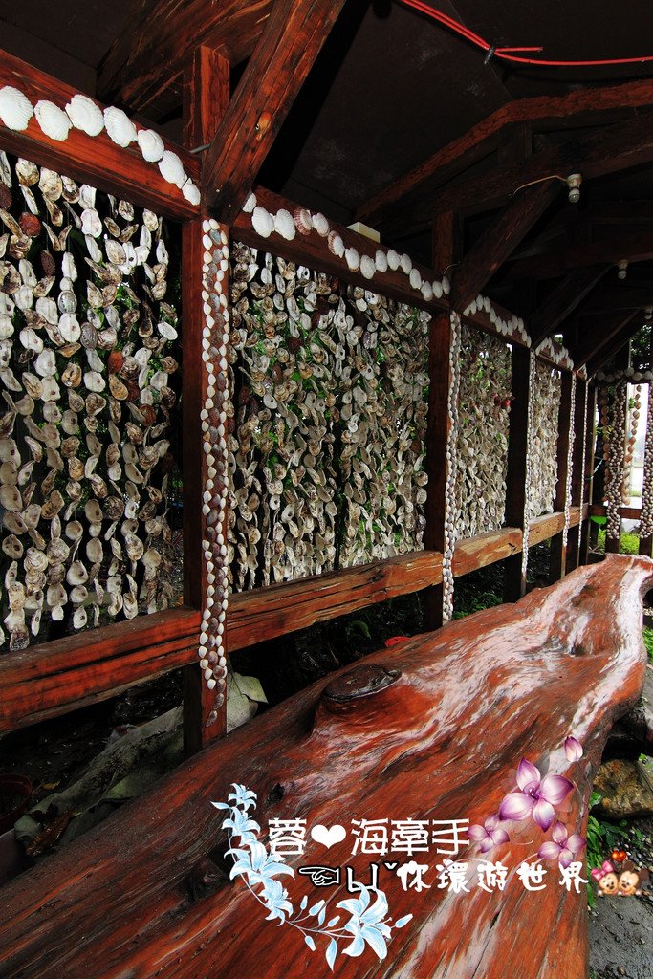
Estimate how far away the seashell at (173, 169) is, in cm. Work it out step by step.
Edges: (158, 162), (187, 179)
True size ≈ 11.5 cm
Size in pixels = sqrt((187 - 158)^2 + (179 - 162)^2) = 34 px
Focal length ≈ 520 px
Distance from the camera = focal length * true size / size in pixels = 520 * 11.5 / 34 = 175.9 cm
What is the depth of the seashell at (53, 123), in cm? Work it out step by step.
Edges: (34, 108), (69, 133)
True size ≈ 12.3 cm
Size in pixels = sqrt((69 - 34)^2 + (133 - 108)^2) = 43 px
Distance from the camera = focal length * true size / size in pixels = 520 * 12.3 / 43 = 148.7 cm
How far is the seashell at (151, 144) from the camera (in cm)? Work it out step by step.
Edges: (151, 130), (151, 163)
True size ≈ 11.0 cm
Size in pixels = 163 - 130 = 33 px
Distance from the camera = focal length * true size / size in pixels = 520 * 11.0 / 33 = 173.3 cm
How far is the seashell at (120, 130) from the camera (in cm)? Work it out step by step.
Edges: (105, 108), (134, 142)
True size ≈ 14.1 cm
Size in pixels = sqrt((134 - 105)^2 + (142 - 108)^2) = 45 px
Distance from the camera = focal length * true size / size in pixels = 520 * 14.1 / 45 = 162.9 cm
